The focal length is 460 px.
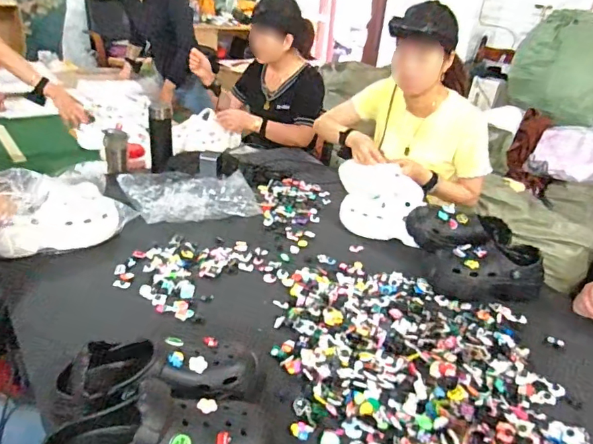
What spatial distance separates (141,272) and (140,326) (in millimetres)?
166

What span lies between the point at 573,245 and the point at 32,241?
7.084 feet

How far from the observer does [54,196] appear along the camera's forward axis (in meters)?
0.98

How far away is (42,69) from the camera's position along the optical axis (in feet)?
8.25

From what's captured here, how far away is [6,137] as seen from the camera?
1698mm

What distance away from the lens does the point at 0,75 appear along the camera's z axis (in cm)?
210.8

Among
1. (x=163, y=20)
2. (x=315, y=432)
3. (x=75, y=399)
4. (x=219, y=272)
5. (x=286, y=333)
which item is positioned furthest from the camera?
(x=163, y=20)

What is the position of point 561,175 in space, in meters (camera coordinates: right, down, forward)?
(1.472, -0.261, 2.522)

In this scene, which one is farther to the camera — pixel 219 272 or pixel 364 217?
pixel 364 217

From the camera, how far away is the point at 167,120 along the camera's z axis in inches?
51.81

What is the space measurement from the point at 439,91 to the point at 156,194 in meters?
0.83

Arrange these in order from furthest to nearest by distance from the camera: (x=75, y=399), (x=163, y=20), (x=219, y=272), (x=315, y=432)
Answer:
1. (x=163, y=20)
2. (x=219, y=272)
3. (x=315, y=432)
4. (x=75, y=399)

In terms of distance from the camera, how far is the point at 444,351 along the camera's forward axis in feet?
2.54

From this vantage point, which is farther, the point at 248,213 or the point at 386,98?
the point at 386,98

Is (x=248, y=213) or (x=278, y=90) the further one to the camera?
(x=278, y=90)

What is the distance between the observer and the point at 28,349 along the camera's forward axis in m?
0.76

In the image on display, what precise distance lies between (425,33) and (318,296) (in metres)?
0.70

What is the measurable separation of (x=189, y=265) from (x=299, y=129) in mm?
1017

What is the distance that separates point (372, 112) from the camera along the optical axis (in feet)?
4.81

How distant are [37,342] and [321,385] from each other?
0.47m

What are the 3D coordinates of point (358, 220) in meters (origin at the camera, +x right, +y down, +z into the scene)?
(0.156, -0.003, 1.146)

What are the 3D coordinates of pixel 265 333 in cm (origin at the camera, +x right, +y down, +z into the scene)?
(-5.4, 19.7, 80.5)

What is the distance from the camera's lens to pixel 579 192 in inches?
95.18
